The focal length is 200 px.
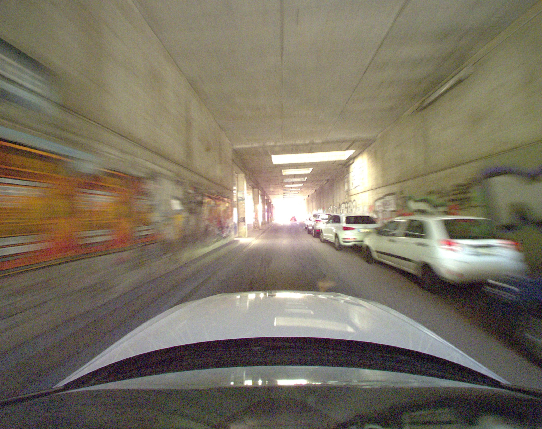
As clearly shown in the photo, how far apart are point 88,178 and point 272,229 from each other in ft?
65.3

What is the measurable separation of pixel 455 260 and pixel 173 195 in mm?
5752

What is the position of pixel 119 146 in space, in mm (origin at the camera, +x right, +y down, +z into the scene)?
(-2330, -986, 3047)

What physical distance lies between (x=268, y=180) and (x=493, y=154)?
1635 centimetres

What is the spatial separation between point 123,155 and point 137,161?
29 cm

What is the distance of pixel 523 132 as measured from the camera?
401cm

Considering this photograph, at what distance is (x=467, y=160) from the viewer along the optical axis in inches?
205

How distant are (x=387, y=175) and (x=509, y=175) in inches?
192

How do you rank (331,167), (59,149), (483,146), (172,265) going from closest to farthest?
(59,149) < (172,265) < (483,146) < (331,167)

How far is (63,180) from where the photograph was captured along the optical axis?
2230 mm

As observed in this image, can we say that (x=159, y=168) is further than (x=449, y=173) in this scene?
No

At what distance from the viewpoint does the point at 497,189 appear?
4506 millimetres

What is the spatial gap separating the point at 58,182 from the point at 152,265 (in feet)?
6.60

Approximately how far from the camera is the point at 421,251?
414 cm

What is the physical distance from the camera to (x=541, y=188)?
12.3 ft

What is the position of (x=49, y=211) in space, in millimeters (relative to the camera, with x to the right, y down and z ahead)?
(-2336, -17, 2099)

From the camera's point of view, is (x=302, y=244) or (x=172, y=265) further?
(x=302, y=244)

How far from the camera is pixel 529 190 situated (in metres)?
3.90

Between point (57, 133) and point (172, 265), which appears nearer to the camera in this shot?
point (57, 133)

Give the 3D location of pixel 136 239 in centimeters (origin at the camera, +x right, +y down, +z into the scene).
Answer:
(-227, 42, 332)

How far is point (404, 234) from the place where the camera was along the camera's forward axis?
484 centimetres

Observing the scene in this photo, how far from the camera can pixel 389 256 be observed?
5.25 meters

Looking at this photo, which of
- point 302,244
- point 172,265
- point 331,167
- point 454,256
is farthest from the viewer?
point 331,167
